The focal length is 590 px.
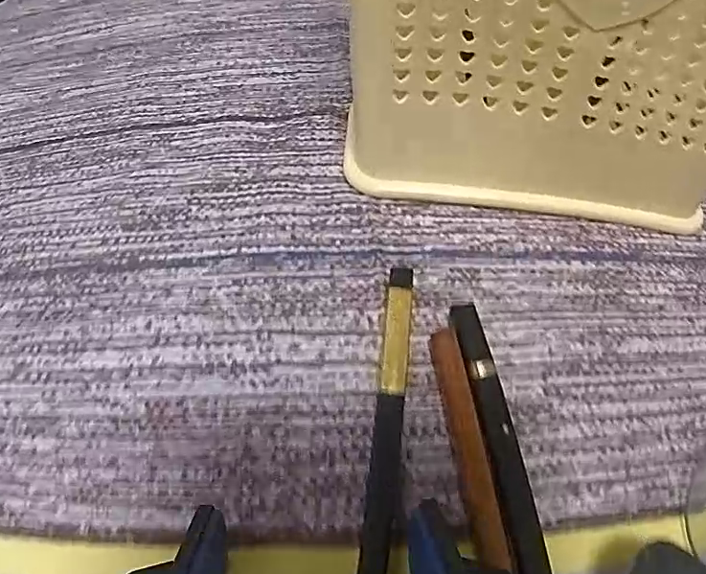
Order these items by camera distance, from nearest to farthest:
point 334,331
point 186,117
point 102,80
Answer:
point 334,331 → point 186,117 → point 102,80

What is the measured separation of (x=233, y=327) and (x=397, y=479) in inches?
2.37

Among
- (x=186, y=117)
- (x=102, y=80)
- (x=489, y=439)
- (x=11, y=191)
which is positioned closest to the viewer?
(x=489, y=439)

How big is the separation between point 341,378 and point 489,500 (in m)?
0.05

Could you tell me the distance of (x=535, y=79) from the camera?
0.15m

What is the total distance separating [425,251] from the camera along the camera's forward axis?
0.18 metres

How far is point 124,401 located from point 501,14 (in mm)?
142

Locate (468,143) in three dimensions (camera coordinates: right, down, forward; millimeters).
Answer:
(36, -45, 177)

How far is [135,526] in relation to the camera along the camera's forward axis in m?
0.12

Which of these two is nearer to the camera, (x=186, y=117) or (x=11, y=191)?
(x=11, y=191)

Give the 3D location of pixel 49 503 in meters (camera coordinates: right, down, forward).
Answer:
(-0.074, 0.051, 0.122)

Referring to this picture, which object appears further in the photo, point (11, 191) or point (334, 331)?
point (11, 191)

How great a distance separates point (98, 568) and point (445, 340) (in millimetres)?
102

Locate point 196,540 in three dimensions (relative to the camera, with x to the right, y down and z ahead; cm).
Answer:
(-2.8, 4.5, 9.7)

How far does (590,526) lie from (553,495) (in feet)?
0.04

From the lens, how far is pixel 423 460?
0.13 meters

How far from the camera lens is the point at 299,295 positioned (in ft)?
0.54

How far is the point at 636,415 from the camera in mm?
142

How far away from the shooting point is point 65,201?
19.0cm

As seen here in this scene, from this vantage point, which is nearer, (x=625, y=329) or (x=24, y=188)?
(x=625, y=329)

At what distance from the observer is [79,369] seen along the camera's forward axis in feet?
0.48

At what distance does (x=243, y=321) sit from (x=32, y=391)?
0.205ft

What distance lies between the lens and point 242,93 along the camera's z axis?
234 mm
